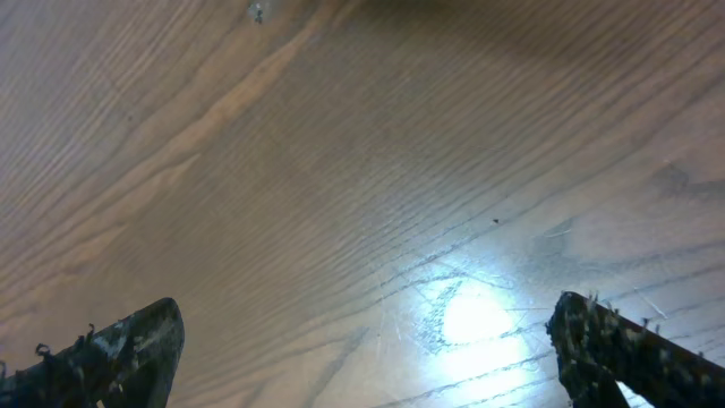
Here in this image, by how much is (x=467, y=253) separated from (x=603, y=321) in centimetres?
16.1

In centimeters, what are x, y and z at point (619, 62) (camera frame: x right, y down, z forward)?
(13.8, -7.4, 19.4)

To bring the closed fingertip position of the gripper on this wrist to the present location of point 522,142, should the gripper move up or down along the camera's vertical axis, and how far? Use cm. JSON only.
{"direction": "up", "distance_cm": 7.0}

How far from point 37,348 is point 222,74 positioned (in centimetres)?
37.4

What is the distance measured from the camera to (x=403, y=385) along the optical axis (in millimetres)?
272

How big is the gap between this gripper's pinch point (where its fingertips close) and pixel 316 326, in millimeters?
202

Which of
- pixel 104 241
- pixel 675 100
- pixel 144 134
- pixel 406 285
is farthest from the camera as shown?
pixel 104 241

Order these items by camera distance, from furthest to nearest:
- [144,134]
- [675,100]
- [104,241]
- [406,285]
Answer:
[104,241] > [144,134] > [406,285] > [675,100]

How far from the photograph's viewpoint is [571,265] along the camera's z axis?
221 millimetres

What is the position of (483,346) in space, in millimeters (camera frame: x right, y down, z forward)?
(84, 97, 248)

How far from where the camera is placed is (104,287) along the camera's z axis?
344mm

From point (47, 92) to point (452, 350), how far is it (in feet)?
1.290

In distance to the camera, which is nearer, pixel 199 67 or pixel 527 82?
pixel 527 82

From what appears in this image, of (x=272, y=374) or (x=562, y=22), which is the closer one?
(x=562, y=22)

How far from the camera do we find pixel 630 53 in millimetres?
192

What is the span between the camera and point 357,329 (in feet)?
0.899

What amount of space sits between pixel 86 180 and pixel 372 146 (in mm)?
263

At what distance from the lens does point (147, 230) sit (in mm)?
313

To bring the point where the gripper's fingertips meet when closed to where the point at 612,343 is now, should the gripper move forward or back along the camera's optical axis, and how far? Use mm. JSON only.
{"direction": "back", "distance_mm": 21}

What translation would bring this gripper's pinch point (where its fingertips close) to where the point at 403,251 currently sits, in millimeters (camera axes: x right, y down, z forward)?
(31, -2, 156)

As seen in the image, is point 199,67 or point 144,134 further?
point 144,134

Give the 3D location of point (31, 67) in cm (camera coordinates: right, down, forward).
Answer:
(-28.2, -11.6, 31.3)

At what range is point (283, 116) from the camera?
25.6 centimetres

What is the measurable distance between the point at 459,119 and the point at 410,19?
2.62 inches

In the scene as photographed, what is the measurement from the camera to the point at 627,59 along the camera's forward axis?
0.193 metres

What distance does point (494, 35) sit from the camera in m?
0.209

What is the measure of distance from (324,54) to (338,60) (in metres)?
0.010
